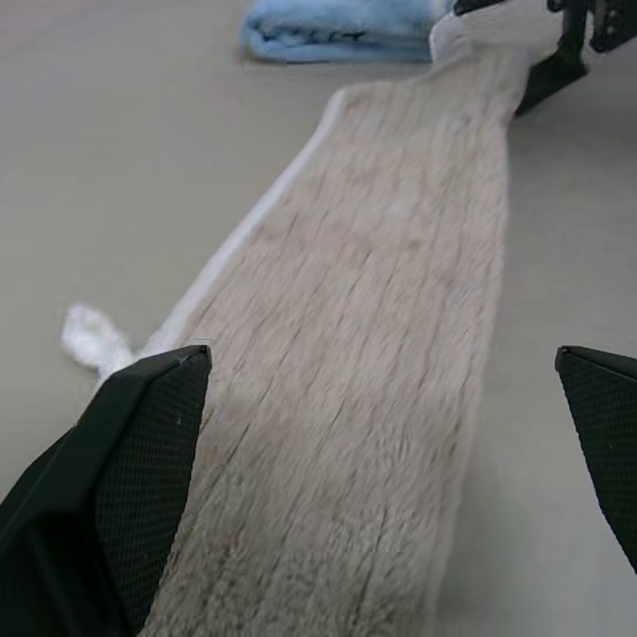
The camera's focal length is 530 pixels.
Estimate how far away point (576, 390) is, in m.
0.10
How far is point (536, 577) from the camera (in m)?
0.12
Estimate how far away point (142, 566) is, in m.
0.07
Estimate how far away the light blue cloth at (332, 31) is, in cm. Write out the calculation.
Real size ≈ 14.0 cm
Edges: (242, 31), (429, 31)
Apparent size = 429 − 242 = 187 px
Depth = focal length × real size / apparent size = 530 × 14.0 / 187 = 39.7 cm
